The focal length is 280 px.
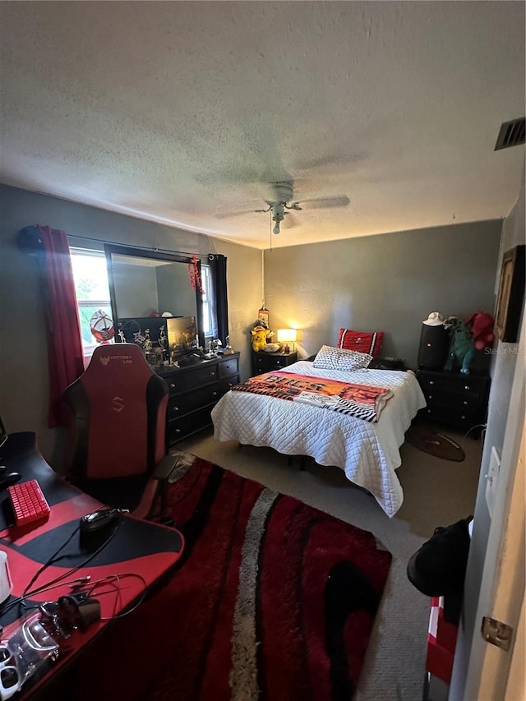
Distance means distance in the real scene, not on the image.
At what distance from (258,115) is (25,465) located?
201cm

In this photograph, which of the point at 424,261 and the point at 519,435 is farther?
the point at 424,261

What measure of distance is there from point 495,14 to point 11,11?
1.39 meters

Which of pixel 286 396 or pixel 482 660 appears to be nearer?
pixel 482 660

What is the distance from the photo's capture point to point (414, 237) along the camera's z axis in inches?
135

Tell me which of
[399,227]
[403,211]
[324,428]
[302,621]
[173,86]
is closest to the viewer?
[173,86]

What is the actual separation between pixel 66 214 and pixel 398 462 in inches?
129

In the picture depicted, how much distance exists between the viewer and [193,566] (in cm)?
159

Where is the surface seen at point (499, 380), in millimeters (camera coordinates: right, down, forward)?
(706, 91, 839)

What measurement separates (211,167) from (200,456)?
2.40 m

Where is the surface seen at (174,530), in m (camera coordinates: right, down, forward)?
(-0.31, 0.64, 1.00)

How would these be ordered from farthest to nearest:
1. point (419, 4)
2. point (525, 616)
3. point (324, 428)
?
point (324, 428), point (419, 4), point (525, 616)

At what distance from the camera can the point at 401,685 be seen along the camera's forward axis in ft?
3.61

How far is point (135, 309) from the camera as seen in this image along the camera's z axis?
2879mm

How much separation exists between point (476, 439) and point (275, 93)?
3475 millimetres

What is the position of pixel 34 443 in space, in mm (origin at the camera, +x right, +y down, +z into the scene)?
(-1322, 536, 1621)

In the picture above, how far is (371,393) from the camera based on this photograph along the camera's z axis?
2520 millimetres

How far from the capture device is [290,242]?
13.4ft

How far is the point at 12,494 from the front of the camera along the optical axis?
1163mm

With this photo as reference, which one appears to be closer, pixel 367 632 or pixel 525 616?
pixel 525 616

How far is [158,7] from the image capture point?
794 millimetres

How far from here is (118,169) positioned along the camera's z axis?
5.86 feet

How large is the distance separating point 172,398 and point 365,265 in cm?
298
